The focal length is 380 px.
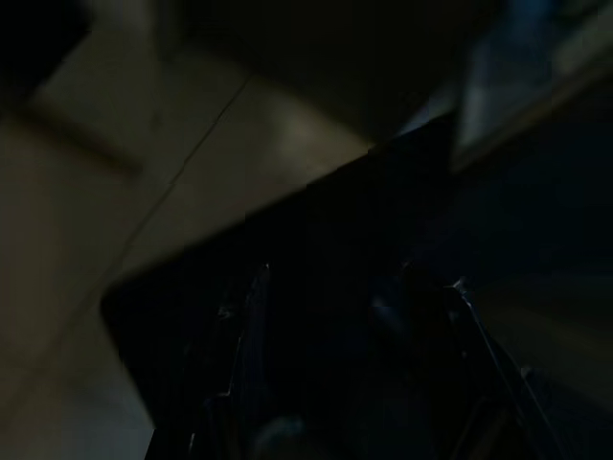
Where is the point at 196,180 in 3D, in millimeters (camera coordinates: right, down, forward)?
(-237, -109, 832)

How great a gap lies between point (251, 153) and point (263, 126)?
7.3 centimetres

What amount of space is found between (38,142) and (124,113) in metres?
0.189

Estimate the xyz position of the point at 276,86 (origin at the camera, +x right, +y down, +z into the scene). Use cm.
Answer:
(-7.1, -34.1, 90.5)

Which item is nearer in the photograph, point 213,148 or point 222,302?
point 222,302

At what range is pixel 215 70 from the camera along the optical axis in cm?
89.3

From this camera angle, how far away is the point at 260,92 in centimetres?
90.0

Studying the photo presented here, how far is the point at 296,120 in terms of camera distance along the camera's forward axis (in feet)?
2.943

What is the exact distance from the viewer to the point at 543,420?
6.3cm

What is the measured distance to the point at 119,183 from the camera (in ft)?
2.698

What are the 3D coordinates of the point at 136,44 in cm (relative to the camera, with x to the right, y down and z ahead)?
(-37.2, -40.9, 83.5)

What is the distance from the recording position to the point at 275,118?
2.918ft

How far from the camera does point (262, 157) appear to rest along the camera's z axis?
85.9 centimetres

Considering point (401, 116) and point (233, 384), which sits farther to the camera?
point (401, 116)

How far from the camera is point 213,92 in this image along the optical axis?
881 millimetres

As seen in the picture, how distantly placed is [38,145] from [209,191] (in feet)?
1.242

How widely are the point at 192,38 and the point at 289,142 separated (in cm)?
33.4

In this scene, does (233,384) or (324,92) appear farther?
(324,92)

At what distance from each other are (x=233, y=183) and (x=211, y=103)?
19.8 centimetres

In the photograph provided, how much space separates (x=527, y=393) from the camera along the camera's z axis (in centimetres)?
6.6

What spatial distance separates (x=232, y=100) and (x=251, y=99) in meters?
0.044
